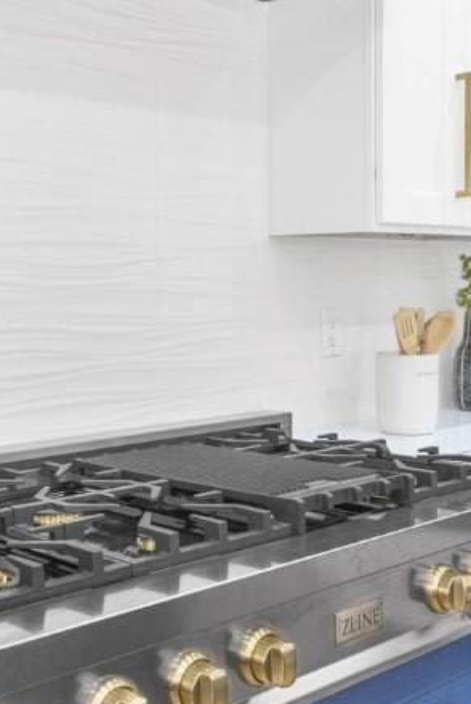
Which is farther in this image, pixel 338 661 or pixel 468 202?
pixel 468 202

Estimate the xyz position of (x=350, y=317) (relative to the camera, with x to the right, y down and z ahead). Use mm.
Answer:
(259, -79, 2463)

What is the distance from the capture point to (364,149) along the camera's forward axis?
6.82 feet

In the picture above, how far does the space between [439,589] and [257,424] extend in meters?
0.75

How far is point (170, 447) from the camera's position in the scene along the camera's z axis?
1913 millimetres

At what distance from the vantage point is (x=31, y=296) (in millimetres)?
1838

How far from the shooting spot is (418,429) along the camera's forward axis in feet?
7.53

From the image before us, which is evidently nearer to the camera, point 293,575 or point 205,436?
point 293,575

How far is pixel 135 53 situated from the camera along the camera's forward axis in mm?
1988

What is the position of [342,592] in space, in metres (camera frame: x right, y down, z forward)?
(0.13, 0.29, 1.32)

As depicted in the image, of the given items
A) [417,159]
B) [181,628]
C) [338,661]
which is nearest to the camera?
[181,628]

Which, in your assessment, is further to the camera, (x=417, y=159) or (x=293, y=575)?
(x=417, y=159)

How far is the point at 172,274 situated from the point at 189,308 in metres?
0.08

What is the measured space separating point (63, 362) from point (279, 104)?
2.47ft

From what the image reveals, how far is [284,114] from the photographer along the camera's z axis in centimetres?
223

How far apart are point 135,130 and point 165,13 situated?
243mm

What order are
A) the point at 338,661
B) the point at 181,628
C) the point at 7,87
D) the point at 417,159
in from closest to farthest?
the point at 181,628
the point at 338,661
the point at 7,87
the point at 417,159

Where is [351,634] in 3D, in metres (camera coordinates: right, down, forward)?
(0.14, 0.34, 1.34)

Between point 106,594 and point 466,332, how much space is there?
1.74 m

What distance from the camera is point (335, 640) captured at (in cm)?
131

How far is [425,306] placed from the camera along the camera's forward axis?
2.68 meters

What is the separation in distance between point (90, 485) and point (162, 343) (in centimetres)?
56

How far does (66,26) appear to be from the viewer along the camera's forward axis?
1.87 meters
